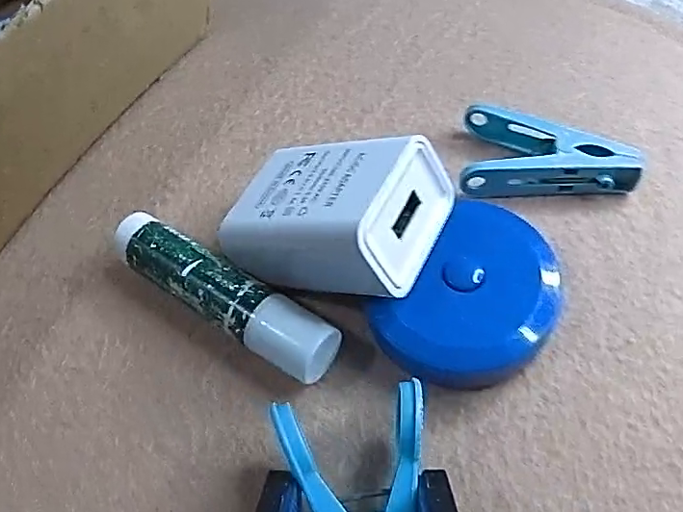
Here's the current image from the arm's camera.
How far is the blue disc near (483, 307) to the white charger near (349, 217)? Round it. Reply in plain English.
The segment joining the blue disc near (483, 307) and the white charger near (349, 217) has a length of 4 cm.
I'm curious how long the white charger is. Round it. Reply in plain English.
The true length of the white charger, not its pixel size, is 5 cm.
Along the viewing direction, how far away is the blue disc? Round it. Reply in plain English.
Looking through the camera, the blue disc is about 14 cm away.
